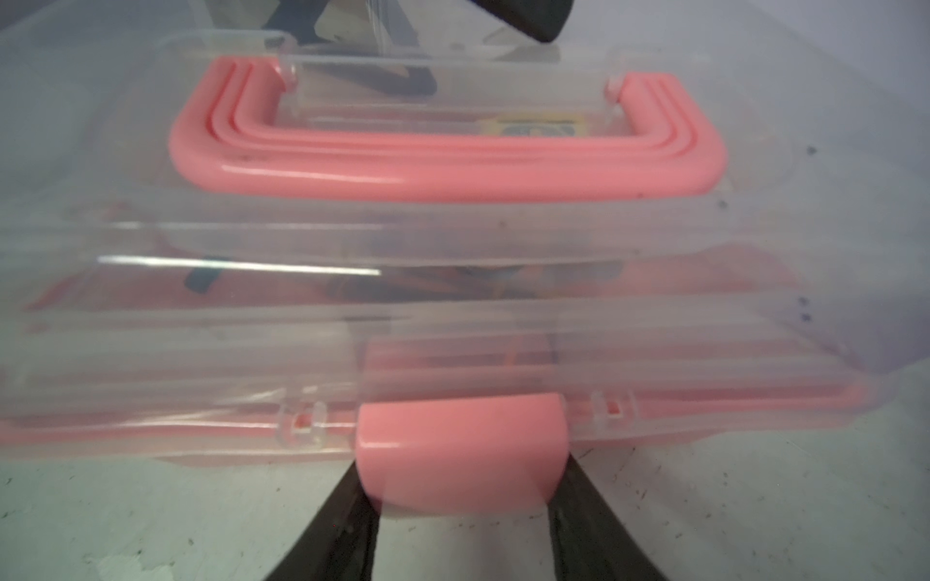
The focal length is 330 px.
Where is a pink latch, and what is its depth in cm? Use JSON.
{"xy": [414, 436], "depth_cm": 6.7}
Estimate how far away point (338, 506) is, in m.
0.073
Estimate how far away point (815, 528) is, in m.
0.145
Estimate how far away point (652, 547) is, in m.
0.137
